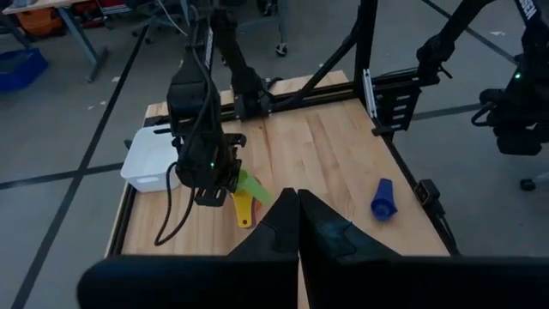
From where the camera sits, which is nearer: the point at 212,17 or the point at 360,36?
the point at 212,17

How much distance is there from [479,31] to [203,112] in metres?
3.496

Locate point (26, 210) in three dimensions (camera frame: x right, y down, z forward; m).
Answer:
(-1.744, 0.371, 1.915)

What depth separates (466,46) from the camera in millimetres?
2685

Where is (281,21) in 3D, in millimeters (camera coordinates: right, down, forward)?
(53, -1364, 2769)

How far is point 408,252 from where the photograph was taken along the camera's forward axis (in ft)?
1.914

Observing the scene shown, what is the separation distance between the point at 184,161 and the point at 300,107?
0.597 meters

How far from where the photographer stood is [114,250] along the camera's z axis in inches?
25.67

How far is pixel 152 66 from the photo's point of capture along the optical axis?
10.205ft

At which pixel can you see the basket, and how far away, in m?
(152, 163), 0.743 m

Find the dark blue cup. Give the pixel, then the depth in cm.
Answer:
(383, 199), 65.0 cm

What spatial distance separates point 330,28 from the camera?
3240 mm

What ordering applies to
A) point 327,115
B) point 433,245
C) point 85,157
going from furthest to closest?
point 85,157 → point 327,115 → point 433,245

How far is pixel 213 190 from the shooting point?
0.511 m

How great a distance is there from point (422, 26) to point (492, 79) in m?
1.104

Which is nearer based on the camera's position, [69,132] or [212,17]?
[212,17]

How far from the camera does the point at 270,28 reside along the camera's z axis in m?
3.403

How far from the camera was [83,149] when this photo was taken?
7.493ft

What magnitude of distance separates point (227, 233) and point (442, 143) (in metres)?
1.776
